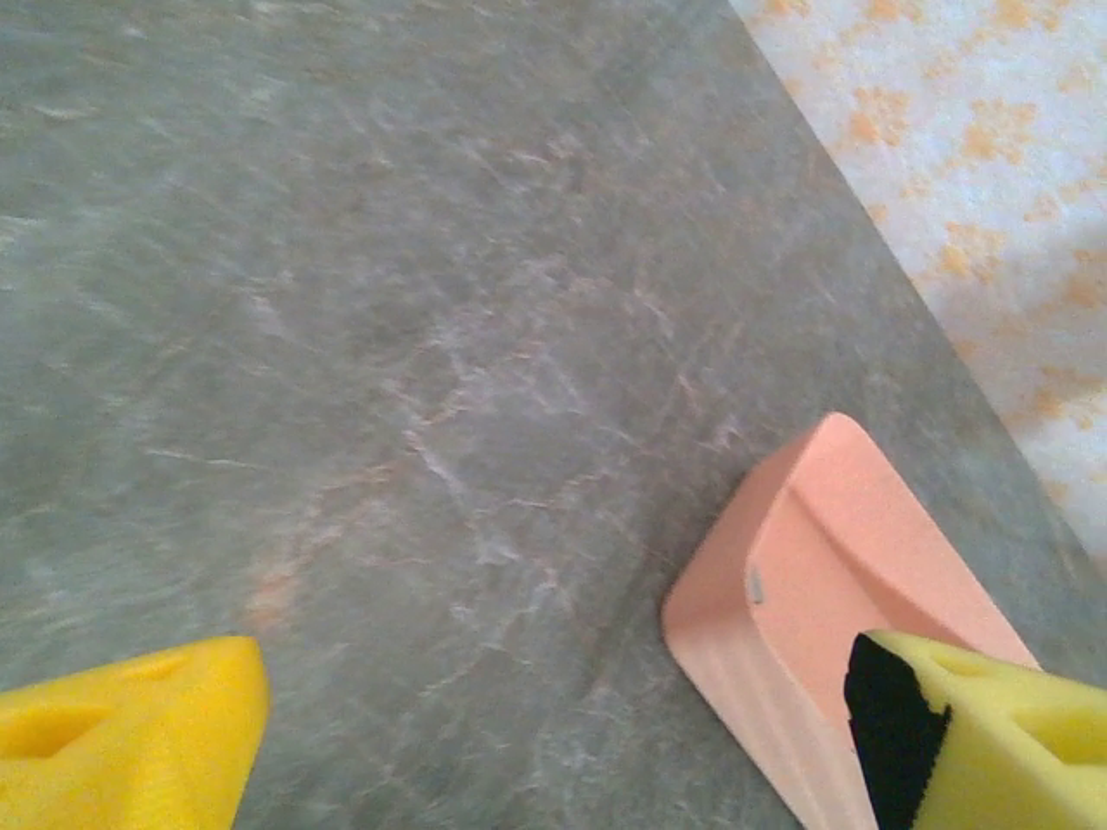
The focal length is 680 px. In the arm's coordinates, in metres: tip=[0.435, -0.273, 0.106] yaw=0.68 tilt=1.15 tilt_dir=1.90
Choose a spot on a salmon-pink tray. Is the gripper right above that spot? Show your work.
Salmon-pink tray: at (813, 588)
Going straight down, the gripper lands at: (318, 741)
Error right in the picture ≈ 0.202 m
Error up in the picture ≈ 0.075 m
Picture right, in the arm's axes = (cos(yaw), sin(yaw)) = (cos(0.68), sin(0.68)) = (0.778, 0.629)
Picture up, in the arm's axes = (-sin(yaw), cos(yaw)) = (-0.629, 0.778)
Move = error right · picture right + error up · picture up = 0.202 · (0.778, 0.629) + 0.075 · (-0.629, 0.778) = (0.110, 0.185) m
Goal = tip + move = (0.435, -0.273) + (0.110, 0.185) = (0.545, -0.088) m
Distance to move = √(0.110² + 0.185²) = 0.215 m
Lined up (within 0.02 m)? 0.215 ≥ 0.02, so no
